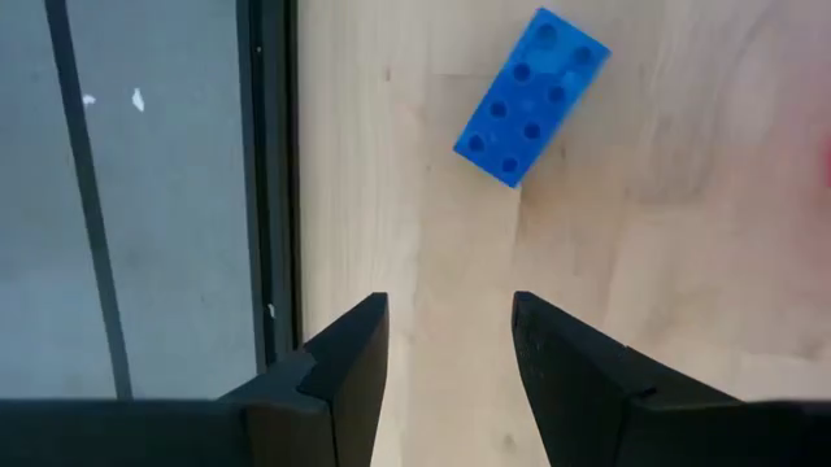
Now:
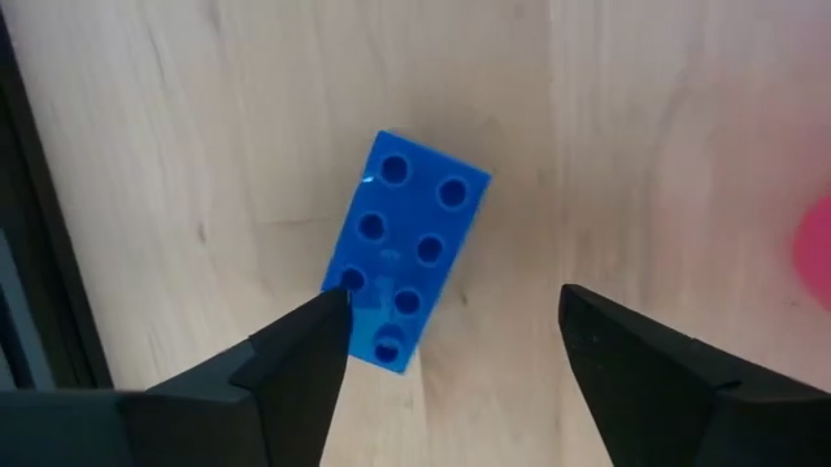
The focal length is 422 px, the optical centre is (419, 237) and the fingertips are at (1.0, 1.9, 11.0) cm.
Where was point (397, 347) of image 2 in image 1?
[517, 162]
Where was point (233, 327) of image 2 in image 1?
[393, 155]
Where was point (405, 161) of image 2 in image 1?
[555, 28]
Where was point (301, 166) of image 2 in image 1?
[473, 34]
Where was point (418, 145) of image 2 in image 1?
[565, 20]
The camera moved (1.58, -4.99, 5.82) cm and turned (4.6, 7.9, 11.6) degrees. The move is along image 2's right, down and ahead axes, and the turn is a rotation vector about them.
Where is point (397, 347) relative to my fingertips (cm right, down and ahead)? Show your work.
In image 1: (517, 162)
Lens distortion: small
Without the rotation = (517, 162) rotated by (-4.6, -7.9, -11.6) degrees = (444, 186)
Disparity in y = 186 - 347 = -161 px
Pixels from centre = 186 - 237 = -51 px
Depth = (focal length * move down - pixels from centre * move ahead) / disparity = (422 * (-4.99) - (-51) * 5.82) / (-161) = (-2105.78 - (-296.82)) / (-161) = -1808.96 / (-161) = 11.2 cm
Right of the camera = (x - centre x) * depth / focal length = (397 - 419) * 11.2 / 422 = -0.6 cm
Down from the camera = (y - centre y) * depth / focal length = (347 - 237) * 11.2 / 422 = 2.9 cm
From the fingertips = (right, down, depth) - fingertips = (-0.6, 2.9, 11.2) - (1.0, 1.9, 11.0) = (-1.6, 1.0, 0.2) cm
If I closed now, would that point be between the fingertips? maybe
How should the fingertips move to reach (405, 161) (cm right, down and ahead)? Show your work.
In image 1: (555, 28)
Lens distortion: small
Without the rotation = (555, 28) rotated by (-4.6, -7.9, -11.6) degrees = (452, 58)
Disparity in y = 58 - 161 = -103 px
Pixels from centre = 58 - 237 = -179 px
Depth = (focal length * move down - pixels from centre * move ahead) / disparity = (422 * (-4.99) - (-179) * 5.82) / (-103) = (-2105.78 - (-1041.78)) / (-103) = -1064 / (-103) = 10.3 cm
Right of the camera = (x - centre x) * depth / focal length = (405 - 419) * 10.3 / 422 = -0.3 cm
Down from the camera = (y - centre y) * depth / focal length = (161 - 237) * 10.3 / 422 = -1.9 cm
From the fingertips = (right, down, depth) - fingertips = (-0.3, -1.9, 10.3) - (1.0, 1.9, 11.0) = (-1.3, -3.8, -0.7) cm
If I closed now, would that point be between the fingertips? no
